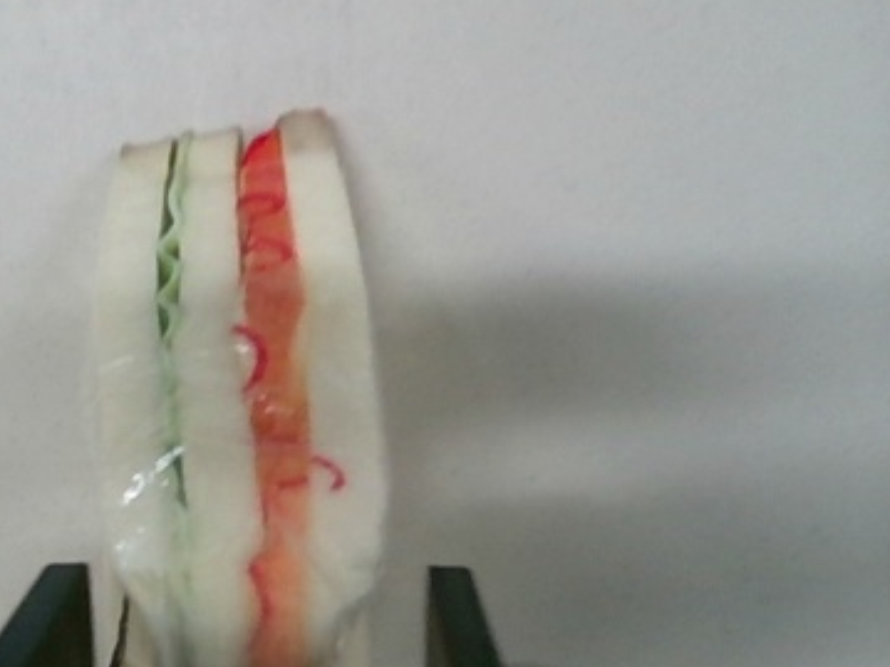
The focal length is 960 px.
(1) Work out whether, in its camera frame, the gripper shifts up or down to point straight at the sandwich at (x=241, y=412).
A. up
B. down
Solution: A.
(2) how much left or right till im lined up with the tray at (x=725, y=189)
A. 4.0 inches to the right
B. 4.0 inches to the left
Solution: A.
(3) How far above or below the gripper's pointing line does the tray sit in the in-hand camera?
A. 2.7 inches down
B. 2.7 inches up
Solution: B.
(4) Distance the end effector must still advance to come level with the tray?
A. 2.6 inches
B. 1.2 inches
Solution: A.
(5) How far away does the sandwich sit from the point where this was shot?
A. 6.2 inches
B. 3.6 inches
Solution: A.
